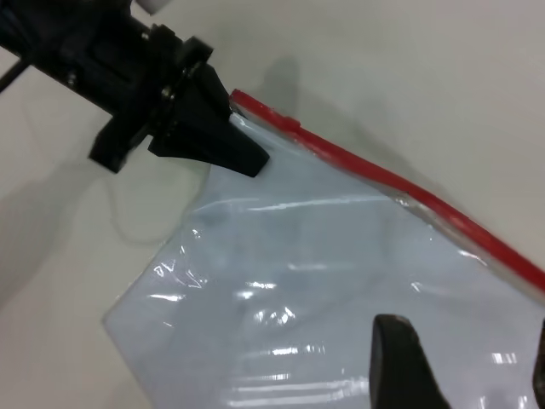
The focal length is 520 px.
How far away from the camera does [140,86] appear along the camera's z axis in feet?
0.954

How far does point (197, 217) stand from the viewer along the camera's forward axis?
394 millimetres

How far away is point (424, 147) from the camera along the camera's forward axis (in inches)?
13.44

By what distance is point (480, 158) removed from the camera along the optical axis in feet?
1.058

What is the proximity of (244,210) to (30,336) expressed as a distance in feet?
0.698

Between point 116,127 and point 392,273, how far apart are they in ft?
0.604

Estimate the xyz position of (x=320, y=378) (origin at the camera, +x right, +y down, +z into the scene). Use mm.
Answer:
(32, 102, 312)

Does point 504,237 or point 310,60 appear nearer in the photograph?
point 504,237

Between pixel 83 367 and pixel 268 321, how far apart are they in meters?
0.155

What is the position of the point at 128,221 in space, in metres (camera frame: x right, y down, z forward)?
(-0.116, 0.010, 0.431)

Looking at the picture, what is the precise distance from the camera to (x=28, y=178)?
51.0 centimetres

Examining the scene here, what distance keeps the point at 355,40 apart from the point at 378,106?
0.067 metres

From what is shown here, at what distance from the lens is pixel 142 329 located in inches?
14.96

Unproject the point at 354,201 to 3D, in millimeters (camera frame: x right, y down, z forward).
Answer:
(58, -5, 347)

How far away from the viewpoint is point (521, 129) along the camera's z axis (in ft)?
1.048

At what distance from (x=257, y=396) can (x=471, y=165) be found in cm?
19.5

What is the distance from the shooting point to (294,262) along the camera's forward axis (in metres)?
0.347

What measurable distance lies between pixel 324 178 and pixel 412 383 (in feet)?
0.900

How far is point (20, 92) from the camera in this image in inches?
22.43
